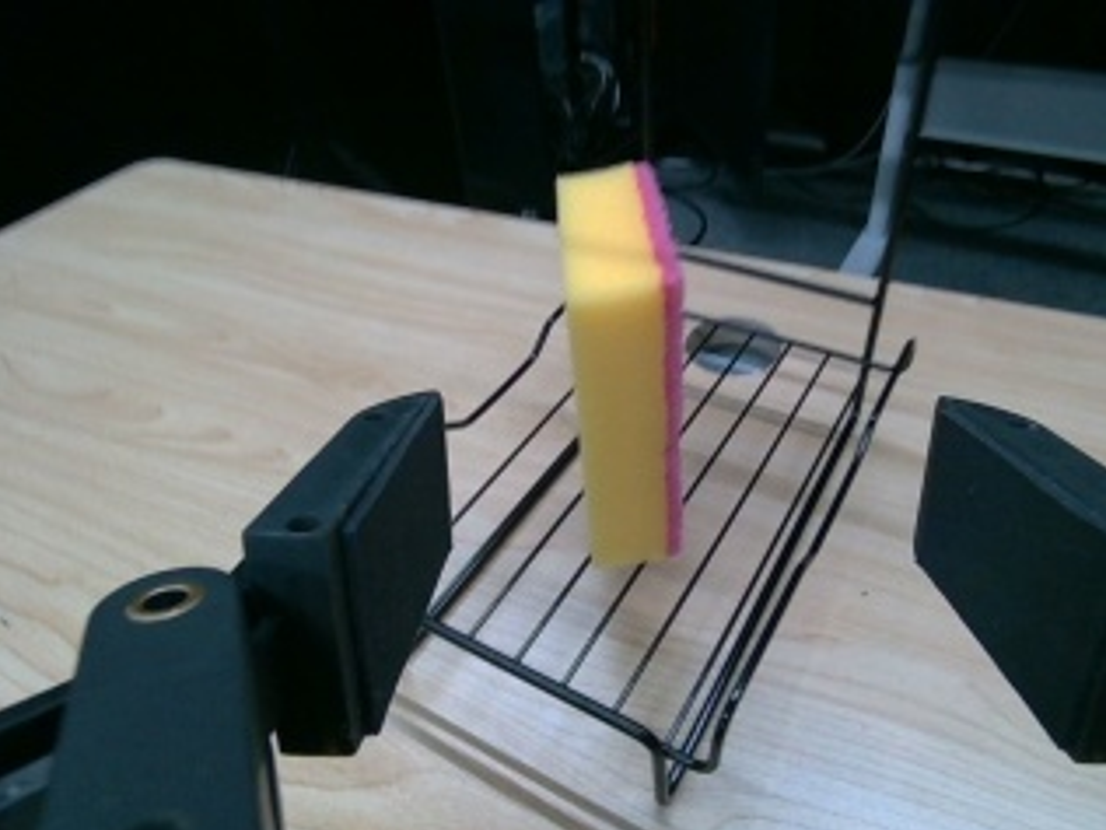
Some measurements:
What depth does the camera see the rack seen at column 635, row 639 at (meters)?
0.275 meters.

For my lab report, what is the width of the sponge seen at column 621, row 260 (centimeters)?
2.8 centimeters.

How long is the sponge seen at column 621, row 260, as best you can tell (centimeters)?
12.3 centimeters.

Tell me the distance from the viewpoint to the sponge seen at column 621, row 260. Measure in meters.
0.194 meters.

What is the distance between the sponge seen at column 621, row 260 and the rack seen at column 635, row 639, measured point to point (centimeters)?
14.4 centimeters.

